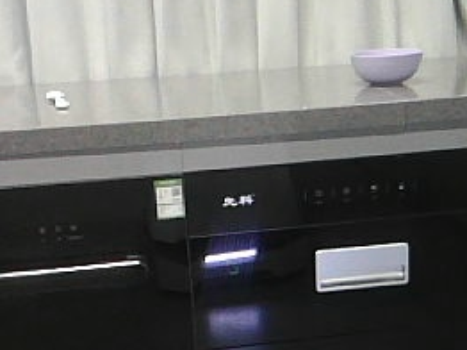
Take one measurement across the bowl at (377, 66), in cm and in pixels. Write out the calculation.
Actual size ≈ 11.5 cm
Edges: (353, 66), (417, 66)
Apparent size = 417 - 353 = 64 px
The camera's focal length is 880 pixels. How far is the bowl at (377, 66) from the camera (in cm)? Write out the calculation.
Depth = focal length × actual size / apparent size = 880 × 11.5 / 64 = 158.1 cm
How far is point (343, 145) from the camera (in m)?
1.445
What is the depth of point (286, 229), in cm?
147.2
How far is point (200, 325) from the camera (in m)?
1.497
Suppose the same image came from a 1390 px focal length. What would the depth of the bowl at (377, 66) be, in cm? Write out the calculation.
Depth = focal length × actual size / apparent size = 1390 × 11.5 / 64 = 249.8 cm
